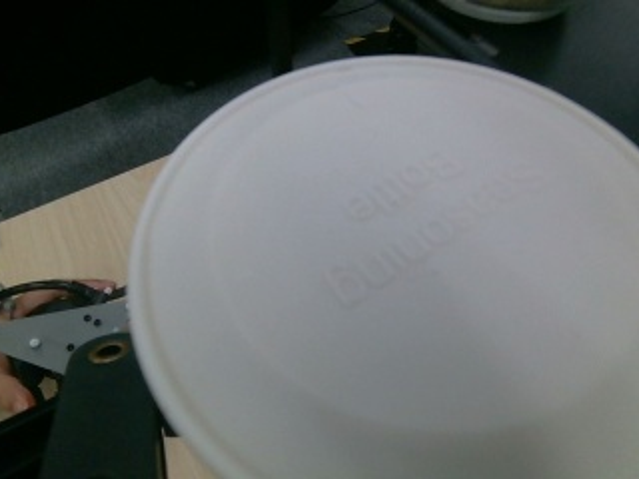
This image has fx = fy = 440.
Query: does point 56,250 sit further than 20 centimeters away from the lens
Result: Yep.
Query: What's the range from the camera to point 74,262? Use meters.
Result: 0.450 meters.
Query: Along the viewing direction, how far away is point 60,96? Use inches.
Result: 50.3 inches.
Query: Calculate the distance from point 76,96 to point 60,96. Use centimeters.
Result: 4.3 centimeters.
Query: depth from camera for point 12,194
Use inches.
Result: 53.2 inches.
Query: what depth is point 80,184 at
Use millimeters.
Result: 1377 millimeters.
